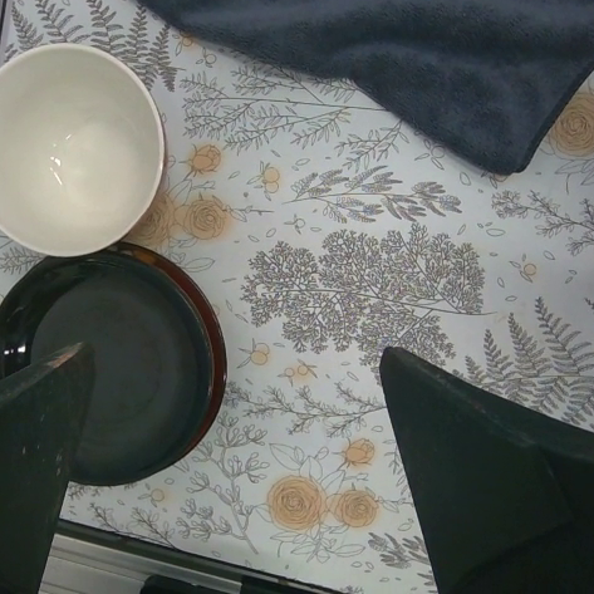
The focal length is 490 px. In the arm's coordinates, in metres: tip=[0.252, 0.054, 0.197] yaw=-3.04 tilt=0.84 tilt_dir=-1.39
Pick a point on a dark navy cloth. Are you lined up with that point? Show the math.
Dark navy cloth: at (479, 67)
Going straight down, the gripper lands at: (262, 314)
Offset right in the image ≈ 0.130 m
Offset up in the image ≈ 0.153 m
Image right, in the arm's axes = (cos(yaw), sin(yaw)) = (cos(-3.04), sin(-3.04)) = (-0.995, -0.101)
Image up, in the arm's axes = (-sin(yaw), cos(yaw)) = (0.101, -0.995)
Move = offset right · image right + offset up · image up = 0.130 · (-0.995, -0.101) + 0.153 · (0.101, -0.995) = (-0.114, -0.165) m
Goal = tip + move = (0.252, 0.054) + (-0.114, -0.165) = (0.138, -0.111) m
Length of the move = √((-0.114)² + (-0.165)²) = 0.201 m
Lined up (within 0.02 m)? 0.201 ≥ 0.02, so no
